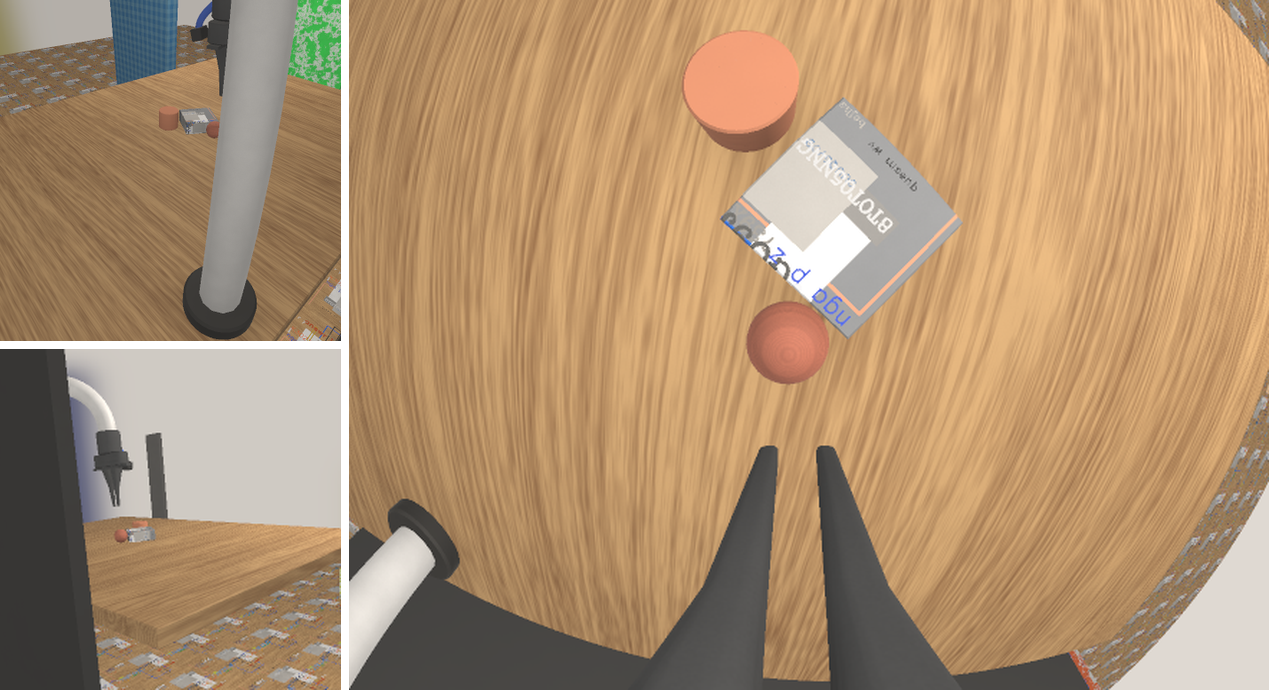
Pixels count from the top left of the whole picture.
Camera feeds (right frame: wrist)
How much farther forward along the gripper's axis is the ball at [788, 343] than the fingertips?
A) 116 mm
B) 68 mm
B) 68 mm
